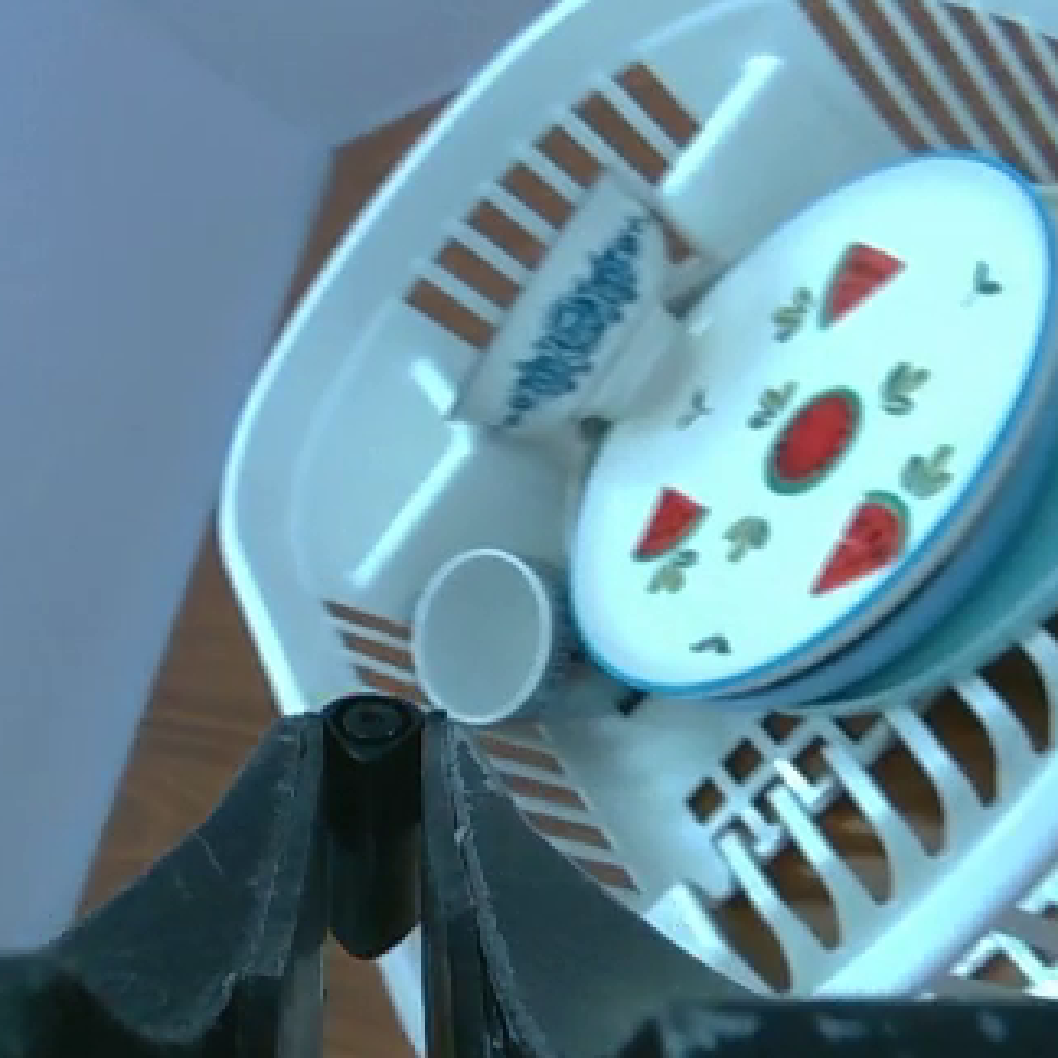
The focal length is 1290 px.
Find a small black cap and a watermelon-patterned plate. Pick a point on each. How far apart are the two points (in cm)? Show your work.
Small black cap: at (373, 749), depth ≈ 13.2 cm
Watermelon-patterned plate: at (804, 432), depth ≈ 43.4 cm
Difference across the image ≈ 15.8 cm
Depth difference = 43.4 - 13.2 = 30.2 cm
Straight-line distance = √(difference across the image² + depth difference²) = √(15.8² + 30.2²) = 34.1 cm
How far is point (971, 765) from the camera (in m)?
0.411
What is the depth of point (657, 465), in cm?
50.3
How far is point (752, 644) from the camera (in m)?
0.400
